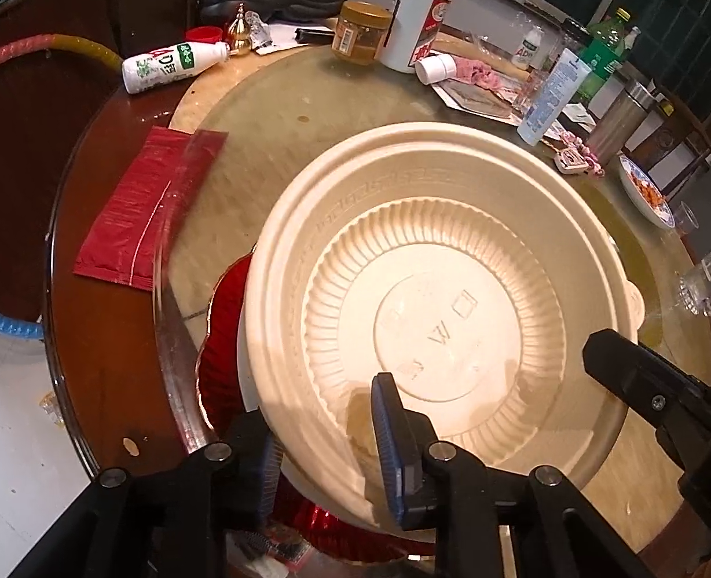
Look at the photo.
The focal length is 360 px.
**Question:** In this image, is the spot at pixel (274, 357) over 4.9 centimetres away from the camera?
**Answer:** yes

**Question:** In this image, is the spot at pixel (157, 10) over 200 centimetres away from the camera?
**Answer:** no

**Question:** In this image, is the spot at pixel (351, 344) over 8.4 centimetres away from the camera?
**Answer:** yes

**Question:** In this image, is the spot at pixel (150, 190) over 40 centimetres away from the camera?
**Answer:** no

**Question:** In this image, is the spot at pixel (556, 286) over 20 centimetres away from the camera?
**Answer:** no

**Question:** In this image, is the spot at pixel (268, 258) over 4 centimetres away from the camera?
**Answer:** yes

